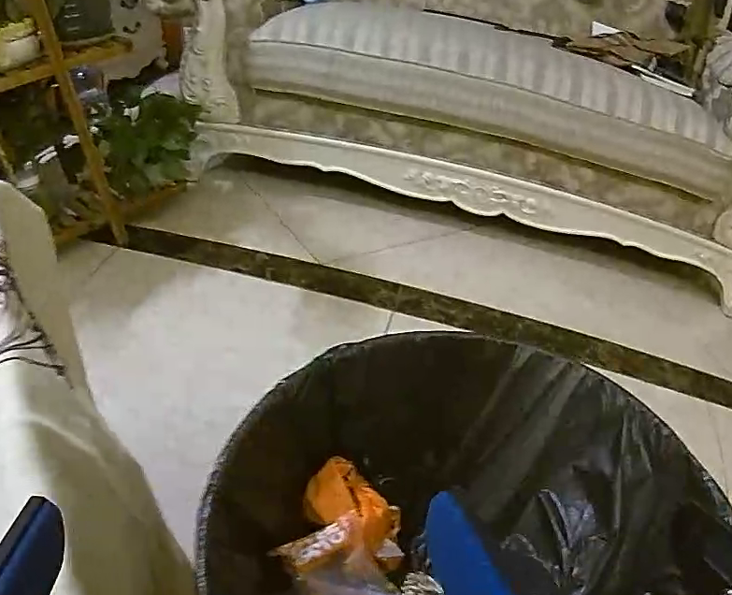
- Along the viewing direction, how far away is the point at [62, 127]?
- About 110.7 cm
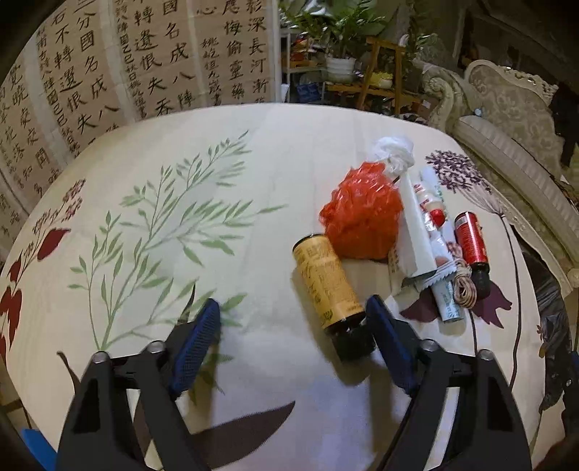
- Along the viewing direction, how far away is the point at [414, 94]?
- About 89.1 cm
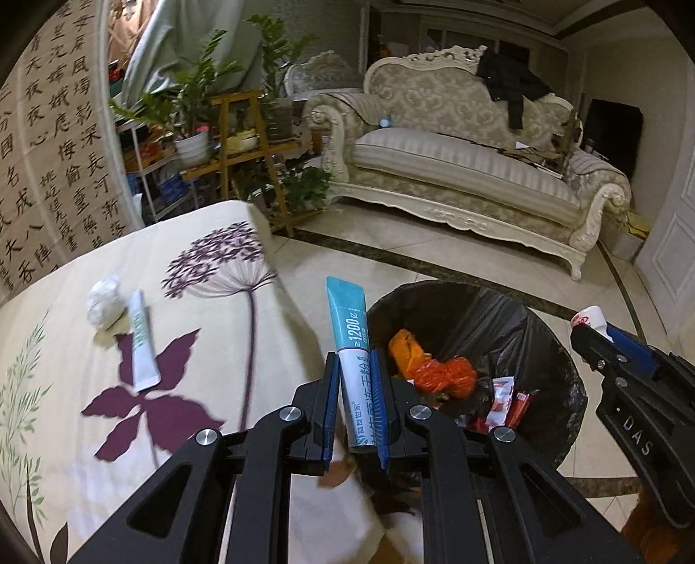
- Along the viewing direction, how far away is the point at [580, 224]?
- About 105.6 cm
